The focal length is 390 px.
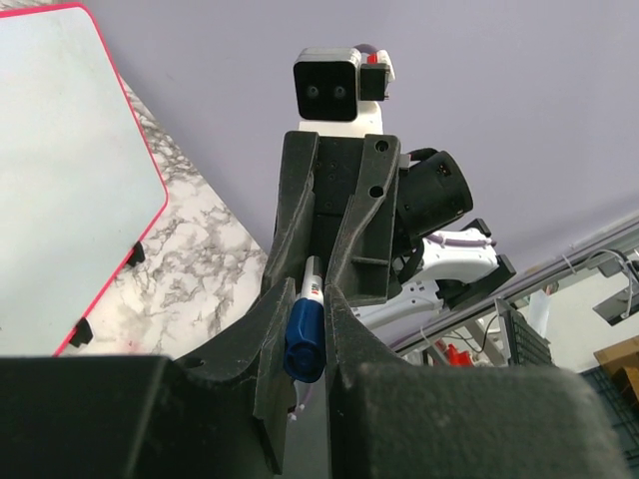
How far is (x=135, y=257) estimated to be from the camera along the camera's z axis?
1.841 feet

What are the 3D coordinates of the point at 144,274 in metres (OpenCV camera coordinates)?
(-0.267, 0.046, 0.585)

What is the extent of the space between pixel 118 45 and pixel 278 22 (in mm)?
352

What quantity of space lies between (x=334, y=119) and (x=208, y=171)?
667mm

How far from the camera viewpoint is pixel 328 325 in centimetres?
10.5

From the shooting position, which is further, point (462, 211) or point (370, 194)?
point (462, 211)

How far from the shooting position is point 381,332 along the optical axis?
37.15 inches

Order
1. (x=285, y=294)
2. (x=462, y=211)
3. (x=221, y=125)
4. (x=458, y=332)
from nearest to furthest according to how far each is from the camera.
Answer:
(x=285, y=294) → (x=462, y=211) → (x=221, y=125) → (x=458, y=332)

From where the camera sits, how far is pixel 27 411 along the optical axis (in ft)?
0.104

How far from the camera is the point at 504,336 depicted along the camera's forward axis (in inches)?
30.52

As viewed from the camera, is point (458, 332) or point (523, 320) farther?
point (458, 332)

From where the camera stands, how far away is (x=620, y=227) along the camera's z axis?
27.79 inches

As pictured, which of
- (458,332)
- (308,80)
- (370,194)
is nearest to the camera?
(370,194)

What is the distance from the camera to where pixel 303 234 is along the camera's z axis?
21.5 cm

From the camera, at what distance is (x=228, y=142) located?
84.0 centimetres

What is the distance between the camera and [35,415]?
31mm

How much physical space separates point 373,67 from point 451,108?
0.527m

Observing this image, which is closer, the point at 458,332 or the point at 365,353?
the point at 365,353

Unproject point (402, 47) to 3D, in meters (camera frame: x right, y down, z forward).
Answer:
(0.145, -0.353, 0.696)

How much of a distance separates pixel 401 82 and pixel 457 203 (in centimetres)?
49.0

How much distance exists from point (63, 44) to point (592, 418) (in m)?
0.594

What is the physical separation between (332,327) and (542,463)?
0.237ft

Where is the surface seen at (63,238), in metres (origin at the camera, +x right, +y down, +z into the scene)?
(-0.287, -0.007, 0.429)
